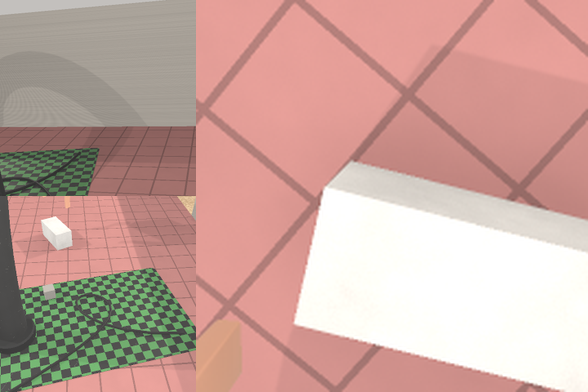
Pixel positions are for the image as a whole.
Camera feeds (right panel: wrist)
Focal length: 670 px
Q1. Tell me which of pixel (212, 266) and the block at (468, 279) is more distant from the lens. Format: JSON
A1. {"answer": "pixel (212, 266)"}

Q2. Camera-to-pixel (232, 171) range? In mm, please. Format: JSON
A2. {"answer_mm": 271}

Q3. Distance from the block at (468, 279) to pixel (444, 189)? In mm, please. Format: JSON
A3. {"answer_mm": 46}

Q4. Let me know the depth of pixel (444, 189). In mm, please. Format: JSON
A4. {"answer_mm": 254}

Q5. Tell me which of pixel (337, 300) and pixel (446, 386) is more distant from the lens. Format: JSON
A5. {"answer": "pixel (446, 386)"}

